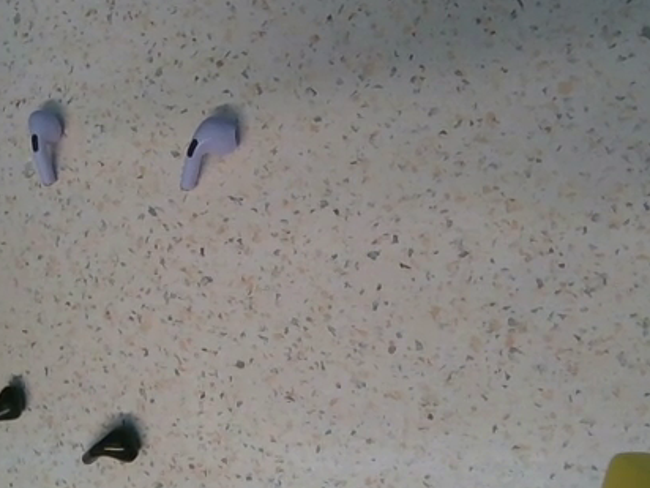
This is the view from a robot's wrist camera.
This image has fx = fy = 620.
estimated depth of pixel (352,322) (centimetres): 23.1
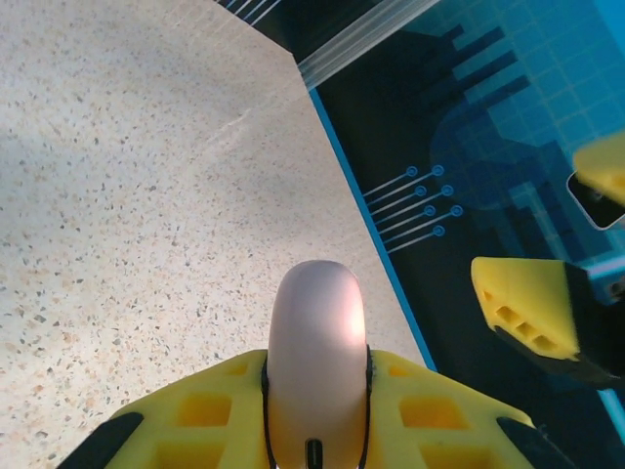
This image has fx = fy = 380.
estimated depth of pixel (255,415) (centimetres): 6.8
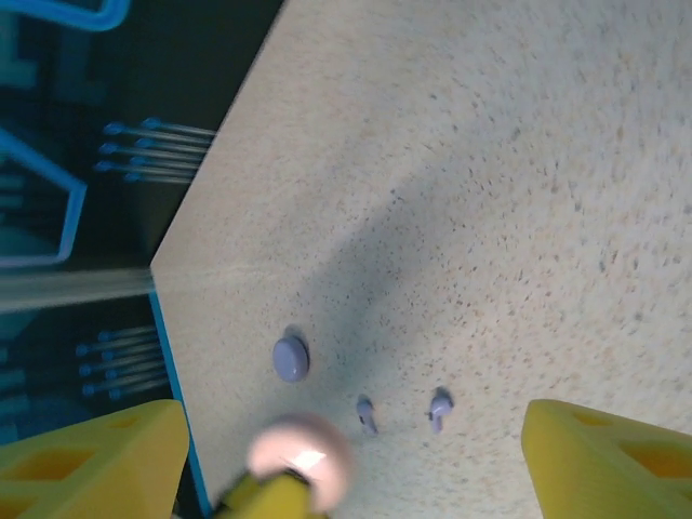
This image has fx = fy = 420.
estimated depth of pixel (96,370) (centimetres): 76.5
